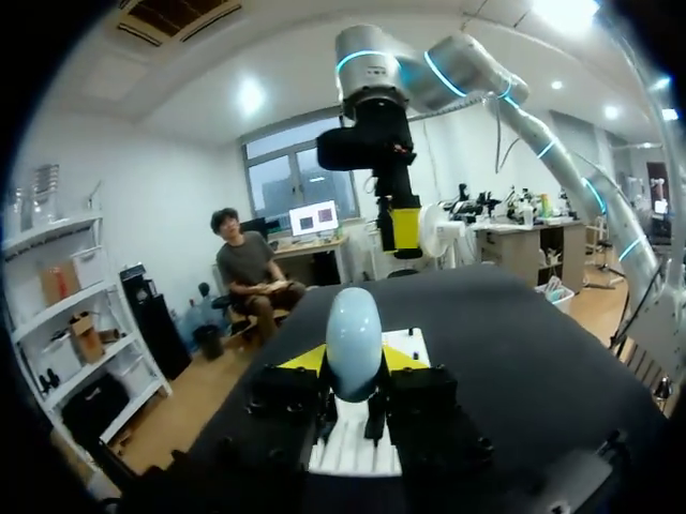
> Work out whether the spot at (299, 137) or the spot at (177, 229) is the more distant one. Format: JSON
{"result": "spot at (299, 137)"}
> Depth to the spot at (239, 384), please. (Unit: m) Format: JSON
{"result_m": 0.33}
> What's the camera's distance to the spot at (358, 285)? (Unit: m) Format: JSON
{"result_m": 0.78}
> Give me the range from the camera to the spot at (464, 229). (Unit: m) Format: JSON
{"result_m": 1.15}
> What distance is the spot at (253, 352) from the camera at? (Unit: m) Format: JSON
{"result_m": 1.67}
